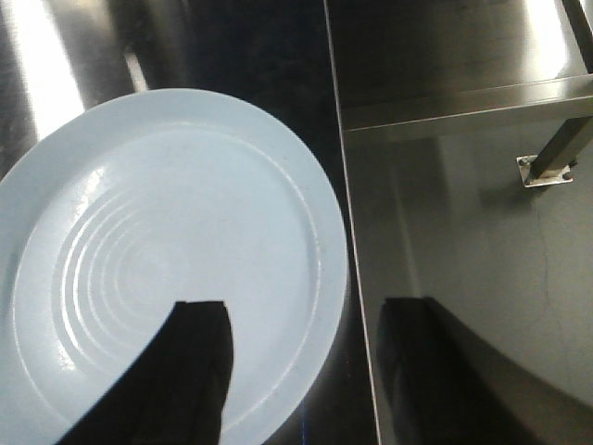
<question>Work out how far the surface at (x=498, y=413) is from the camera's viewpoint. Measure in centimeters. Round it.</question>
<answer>It's about 7 centimeters away.</answer>
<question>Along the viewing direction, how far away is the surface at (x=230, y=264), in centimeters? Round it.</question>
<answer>Depth: 22 centimeters.</answer>
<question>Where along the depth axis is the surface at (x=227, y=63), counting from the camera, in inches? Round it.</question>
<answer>About 11 inches from the camera.</answer>
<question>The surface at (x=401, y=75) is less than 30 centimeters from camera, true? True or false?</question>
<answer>False.</answer>
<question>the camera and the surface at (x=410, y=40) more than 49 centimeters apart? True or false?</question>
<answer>True.</answer>
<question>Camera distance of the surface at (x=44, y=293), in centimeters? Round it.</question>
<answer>23 centimeters from the camera.</answer>
